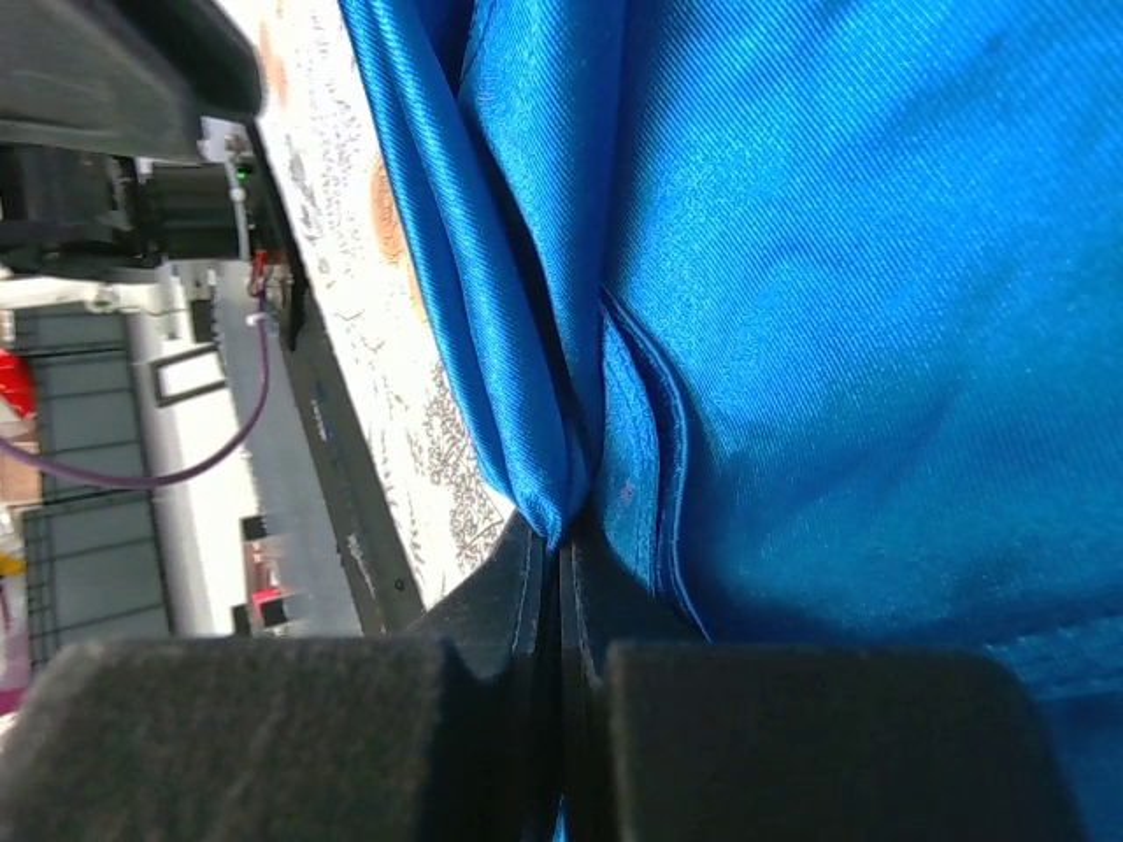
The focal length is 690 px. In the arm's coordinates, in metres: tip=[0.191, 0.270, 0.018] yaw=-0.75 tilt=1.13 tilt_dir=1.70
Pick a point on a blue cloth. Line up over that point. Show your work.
Blue cloth: at (769, 267)
Where the gripper would land: (560, 516)
Offset right in the image ≈ 0.054 m
Offset up in the image ≈ 0.054 m
Image right, in the arm's axes = (cos(yaw), sin(yaw)) = (cos(-0.75), sin(-0.75)) = (0.732, -0.682)
Image up, in the arm's axes = (-sin(yaw), cos(yaw)) = (0.682, 0.732)
Move = offset right × image right + offset up × image up = 0.054 × (0.732, -0.682) + 0.054 × (0.682, 0.732) = (0.076, 0.003) m
Target = tip + move = (0.191, 0.270) + (0.076, 0.003) = (0.267, 0.273) m
Length of the move = √(0.076² + 0.003²) = 0.076 m
Lined up to begin with (within 0.02 m)? 0.076 ≥ 0.02, so no
